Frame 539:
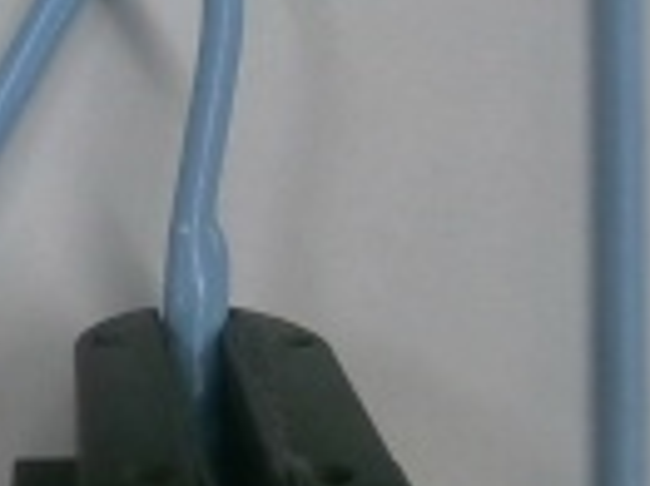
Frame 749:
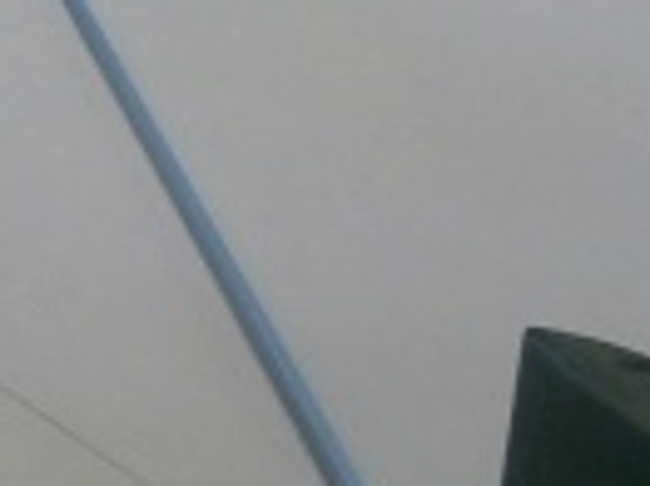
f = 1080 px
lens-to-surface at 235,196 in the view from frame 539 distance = 0.122 m
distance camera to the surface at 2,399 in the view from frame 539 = 0.111 m
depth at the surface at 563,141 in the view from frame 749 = 0.278 m
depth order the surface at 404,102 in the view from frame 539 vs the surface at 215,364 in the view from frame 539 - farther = the surface at 404,102 in the view from frame 539
